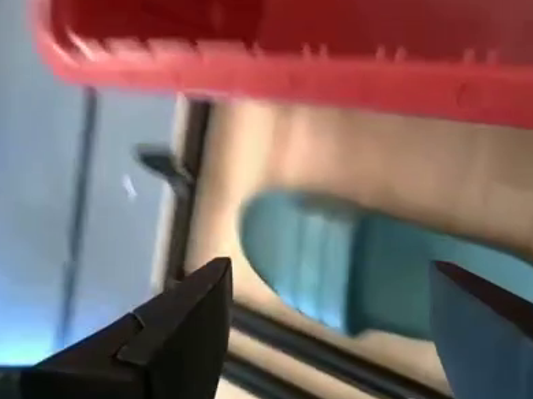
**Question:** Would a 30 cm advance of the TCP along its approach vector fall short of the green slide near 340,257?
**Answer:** No

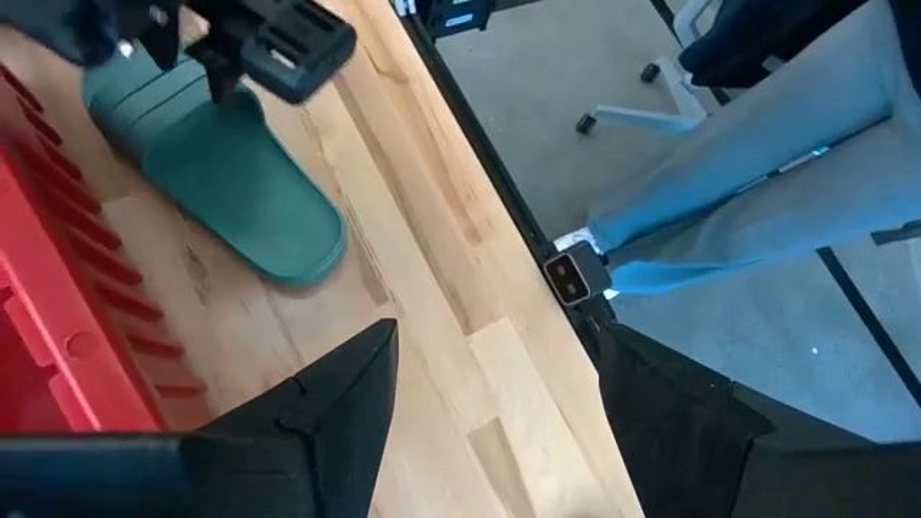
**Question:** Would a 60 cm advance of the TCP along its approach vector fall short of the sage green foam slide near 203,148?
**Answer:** No

